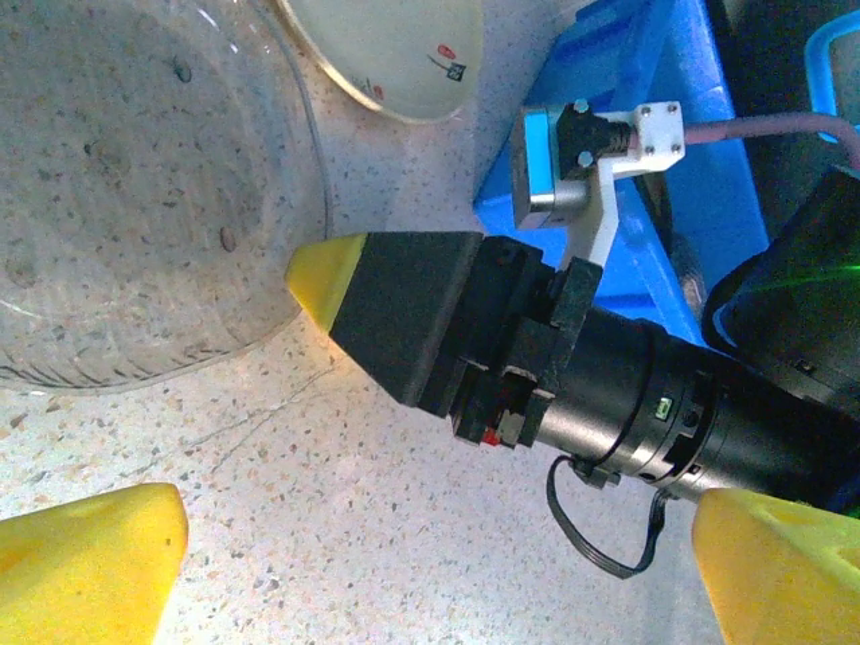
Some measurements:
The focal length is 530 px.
> What planar nudge makes the fingers point straight at the blue plastic bin at <632, 53> (millimetres)? Return JSON. Count right and up as positive.
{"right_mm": 102, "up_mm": 75}
> The blue plastic bin at <632, 53>: how far in front of the fingers, along the direction the hand points (millimetres)? Return JSON.
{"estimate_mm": 245}
